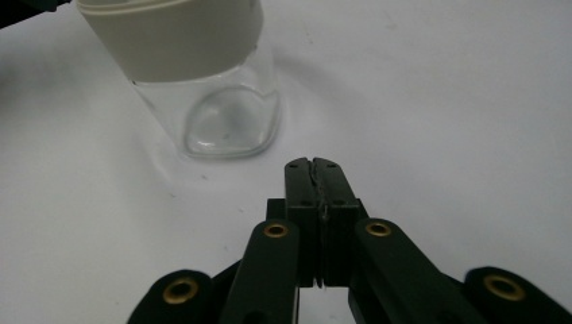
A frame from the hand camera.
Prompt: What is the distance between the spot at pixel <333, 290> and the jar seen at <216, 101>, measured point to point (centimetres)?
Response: 16.3 cm

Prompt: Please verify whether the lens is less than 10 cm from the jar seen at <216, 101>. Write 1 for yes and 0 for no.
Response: 0

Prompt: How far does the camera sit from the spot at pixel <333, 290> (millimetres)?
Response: 143 mm

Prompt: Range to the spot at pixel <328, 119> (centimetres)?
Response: 20.7 cm

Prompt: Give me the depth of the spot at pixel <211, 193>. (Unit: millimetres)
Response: 184 mm

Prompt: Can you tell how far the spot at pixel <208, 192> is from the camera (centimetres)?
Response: 18.6 cm

